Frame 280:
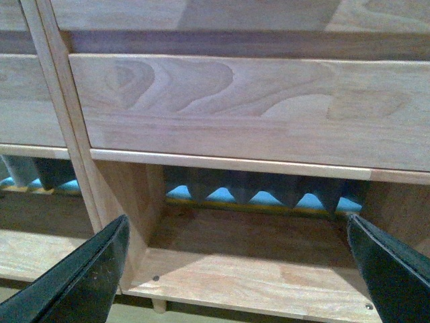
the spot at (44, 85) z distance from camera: 14.3 inches
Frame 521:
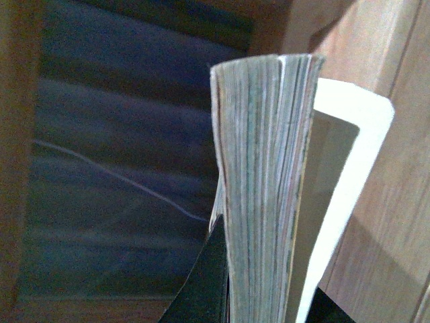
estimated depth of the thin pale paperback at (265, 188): 2.4 inches
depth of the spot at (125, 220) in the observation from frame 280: 3.9 inches
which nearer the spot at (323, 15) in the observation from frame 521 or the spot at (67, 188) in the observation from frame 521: the spot at (323, 15) in the observation from frame 521
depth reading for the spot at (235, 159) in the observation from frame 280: 14.8 inches
